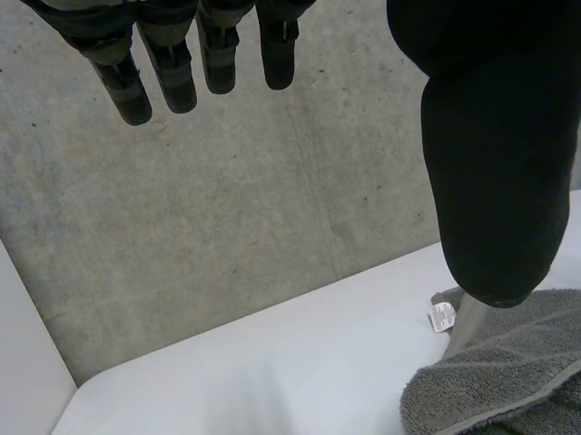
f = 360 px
Taking depth into account, the spot at pixel x=54, y=149 and the spot at pixel x=142, y=344 are 16in apart.
In the real scene, the spot at pixel x=79, y=221 and the spot at pixel x=182, y=207 are separated by 7in, point to point.
The distance from the camera to the spot at pixel x=142, y=344 comes out to 28in.
Comparing the spot at pixel x=309, y=412 and the spot at pixel x=22, y=243, the smaller distance from the camera belongs to the spot at pixel x=309, y=412.
The estimated depth of the spot at pixel x=79, y=221 from the camera is 25in.
The camera is separated from the spot at pixel x=182, y=344 by 28in.
The spot at pixel x=54, y=149 is at a depth of 24in.
